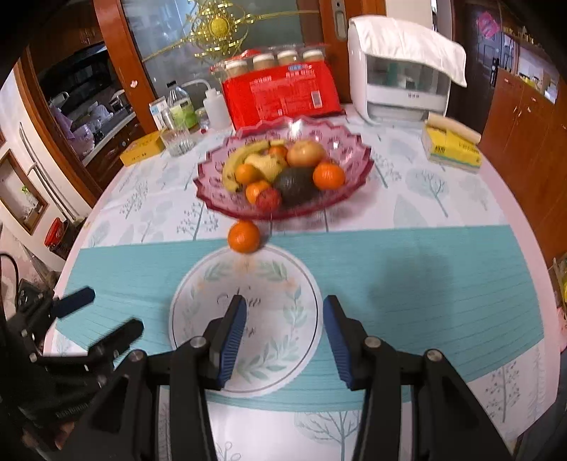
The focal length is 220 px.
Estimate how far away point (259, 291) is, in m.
0.265
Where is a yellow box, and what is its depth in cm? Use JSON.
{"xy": [148, 146], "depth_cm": 53.5}
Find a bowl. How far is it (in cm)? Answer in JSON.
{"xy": [345, 148], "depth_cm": 33.3}
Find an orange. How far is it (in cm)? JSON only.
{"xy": [243, 239], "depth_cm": 27.6}
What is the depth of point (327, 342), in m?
0.218
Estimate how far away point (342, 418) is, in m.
0.165
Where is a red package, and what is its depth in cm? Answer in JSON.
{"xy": [298, 88], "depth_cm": 43.0}
